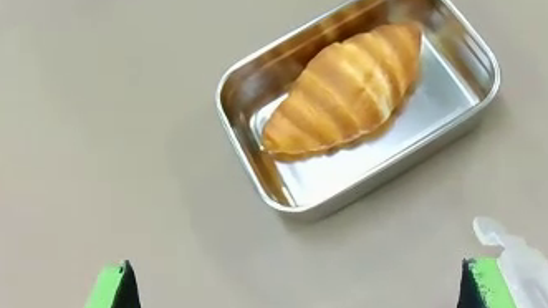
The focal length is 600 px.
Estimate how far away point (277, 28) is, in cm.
51.3
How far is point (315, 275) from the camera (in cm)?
40.9
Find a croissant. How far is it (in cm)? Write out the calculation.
Location: (350, 90)
Edges: (264, 127), (420, 59)
Span in the image = √((420 − 264)² + (127 − 59)²) = 170 px
True span ≈ 12.8 cm
Depth = focal length × true span / span in the image = 600 × 12.8 / 170 = 45.2 cm
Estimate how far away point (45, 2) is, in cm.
61.8
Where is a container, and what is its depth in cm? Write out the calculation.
Location: (457, 86)
Edges: (316, 19), (401, 169)
Span in the image = √((401 − 316)² + (169 − 19)²) = 172 px
True span ≈ 12.5 cm
Depth = focal length × true span / span in the image = 600 × 12.5 / 172 = 43.6 cm
